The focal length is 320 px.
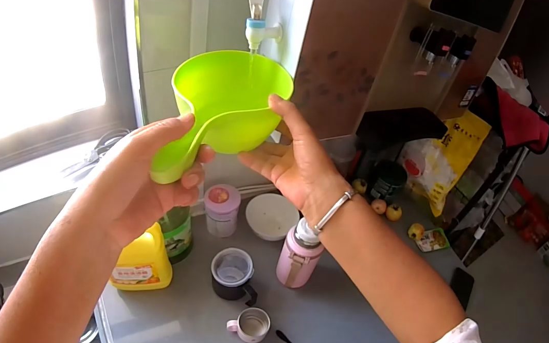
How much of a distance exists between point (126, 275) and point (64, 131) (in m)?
0.393

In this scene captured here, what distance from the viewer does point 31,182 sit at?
55.6 centimetres

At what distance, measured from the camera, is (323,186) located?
0.329 m

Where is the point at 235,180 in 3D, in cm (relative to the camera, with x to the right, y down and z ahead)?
(-10.5, 2.4, 86.3)

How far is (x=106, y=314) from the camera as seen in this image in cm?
59.8

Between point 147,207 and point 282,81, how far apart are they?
267 millimetres

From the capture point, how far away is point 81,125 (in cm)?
66.2

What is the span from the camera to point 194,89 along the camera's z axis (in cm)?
43.2

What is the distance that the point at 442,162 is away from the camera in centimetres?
83.5

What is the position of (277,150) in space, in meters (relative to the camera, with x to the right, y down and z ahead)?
(0.004, -0.029, 0.431)

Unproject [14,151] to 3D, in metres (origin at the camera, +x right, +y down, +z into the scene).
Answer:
(-0.680, -0.072, 0.626)

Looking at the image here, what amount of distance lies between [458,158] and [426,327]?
67.3 centimetres

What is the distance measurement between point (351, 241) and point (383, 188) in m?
0.660

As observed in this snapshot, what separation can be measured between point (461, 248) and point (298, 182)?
2077 millimetres

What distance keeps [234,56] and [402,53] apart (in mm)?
282

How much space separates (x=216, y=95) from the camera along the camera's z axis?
0.442 meters

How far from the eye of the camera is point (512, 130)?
62.9cm

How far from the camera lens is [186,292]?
1100 millimetres
